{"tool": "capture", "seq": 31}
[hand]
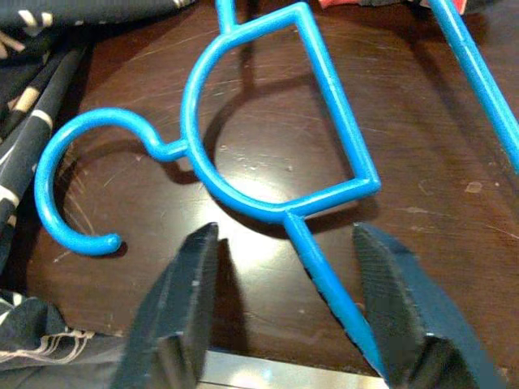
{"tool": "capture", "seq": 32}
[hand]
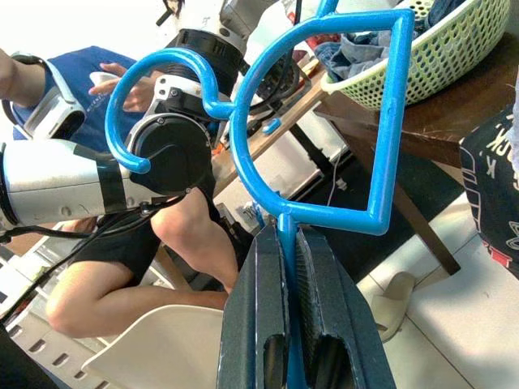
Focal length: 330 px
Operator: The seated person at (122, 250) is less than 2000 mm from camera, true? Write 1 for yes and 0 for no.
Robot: 1
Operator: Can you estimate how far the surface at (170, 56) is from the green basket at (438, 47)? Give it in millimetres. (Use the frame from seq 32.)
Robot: 400
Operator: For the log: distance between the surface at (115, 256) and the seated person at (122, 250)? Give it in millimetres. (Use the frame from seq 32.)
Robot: 22
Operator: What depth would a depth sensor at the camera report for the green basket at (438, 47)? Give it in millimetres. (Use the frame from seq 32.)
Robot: 411
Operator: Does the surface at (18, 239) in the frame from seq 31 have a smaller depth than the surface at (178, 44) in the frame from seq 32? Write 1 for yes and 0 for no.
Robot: 1
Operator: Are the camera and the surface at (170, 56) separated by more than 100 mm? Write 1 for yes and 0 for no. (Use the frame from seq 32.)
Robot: 1
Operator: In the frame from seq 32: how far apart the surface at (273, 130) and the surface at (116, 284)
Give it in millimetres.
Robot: 620
